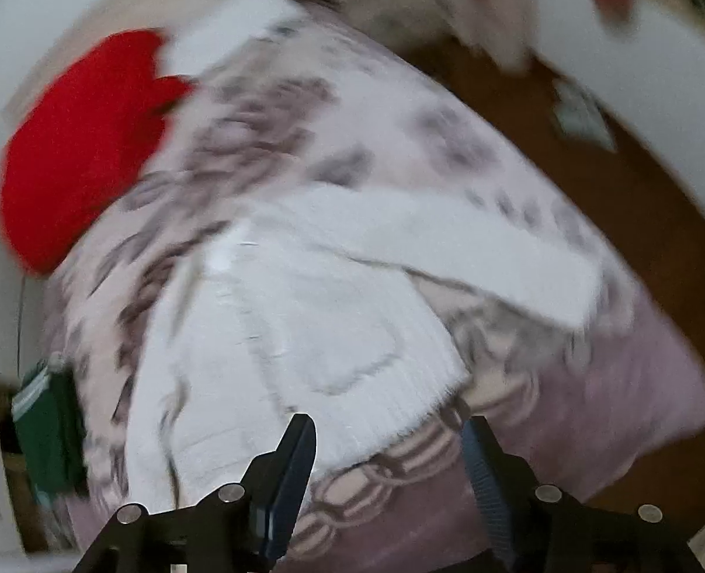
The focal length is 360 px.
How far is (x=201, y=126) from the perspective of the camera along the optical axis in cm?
84.9

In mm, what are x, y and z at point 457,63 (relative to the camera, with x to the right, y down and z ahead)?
(440, -1038, 1377)

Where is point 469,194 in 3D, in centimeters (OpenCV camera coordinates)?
(18.1, -15.0, 54.1)

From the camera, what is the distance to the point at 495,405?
0.417 metres

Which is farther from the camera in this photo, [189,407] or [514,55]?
[514,55]

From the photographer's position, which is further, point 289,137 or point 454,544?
point 289,137

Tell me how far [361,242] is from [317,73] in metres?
0.550

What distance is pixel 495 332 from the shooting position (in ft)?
1.486

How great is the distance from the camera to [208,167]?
0.766m

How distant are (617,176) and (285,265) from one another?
118.7cm

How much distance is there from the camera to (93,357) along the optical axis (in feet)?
2.209

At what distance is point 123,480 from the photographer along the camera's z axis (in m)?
0.542

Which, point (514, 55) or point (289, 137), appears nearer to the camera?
point (289, 137)

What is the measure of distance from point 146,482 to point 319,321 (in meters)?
0.432

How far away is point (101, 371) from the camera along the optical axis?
65.0 centimetres

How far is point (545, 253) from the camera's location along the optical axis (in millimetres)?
462

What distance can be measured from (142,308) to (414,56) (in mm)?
1552

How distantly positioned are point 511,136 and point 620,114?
524 mm

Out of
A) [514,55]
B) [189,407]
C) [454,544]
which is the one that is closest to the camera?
[454,544]

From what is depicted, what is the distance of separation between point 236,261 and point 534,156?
106.9cm

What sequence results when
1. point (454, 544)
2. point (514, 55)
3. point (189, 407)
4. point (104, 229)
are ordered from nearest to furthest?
point (454, 544) < point (189, 407) < point (104, 229) < point (514, 55)

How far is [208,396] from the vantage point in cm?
52.5

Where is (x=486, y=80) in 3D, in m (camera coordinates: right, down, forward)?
(0.541, -0.914, 1.303)
